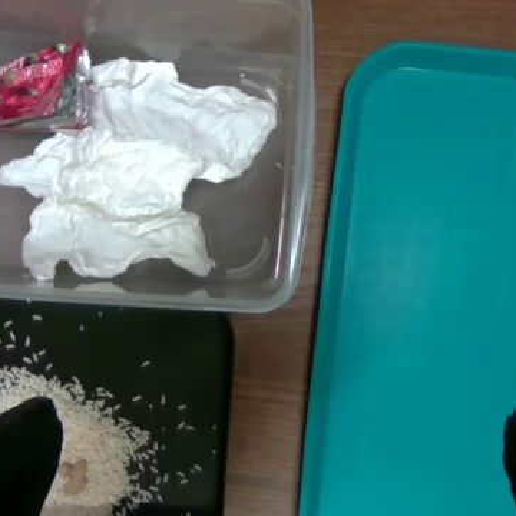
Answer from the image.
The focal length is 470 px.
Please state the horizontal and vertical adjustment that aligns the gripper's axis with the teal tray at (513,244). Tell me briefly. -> It's 17.2 cm to the right and 7.1 cm down.
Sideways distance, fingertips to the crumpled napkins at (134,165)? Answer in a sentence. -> Relative to the jaws, the side-to-side position of the crumpled napkins at (134,165) is 9.9 cm to the left.
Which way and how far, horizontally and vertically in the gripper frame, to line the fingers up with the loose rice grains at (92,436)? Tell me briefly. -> You'd move 14.3 cm to the left and 19.7 cm down.
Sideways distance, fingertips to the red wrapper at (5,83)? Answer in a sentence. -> Relative to the jaws, the side-to-side position of the red wrapper at (5,83) is 19.4 cm to the left.
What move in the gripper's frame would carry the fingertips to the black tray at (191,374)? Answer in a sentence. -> Move the gripper 7.0 cm to the left, 15.7 cm down and 20.3 cm forward.
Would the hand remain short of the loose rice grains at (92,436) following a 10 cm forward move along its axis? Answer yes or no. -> yes
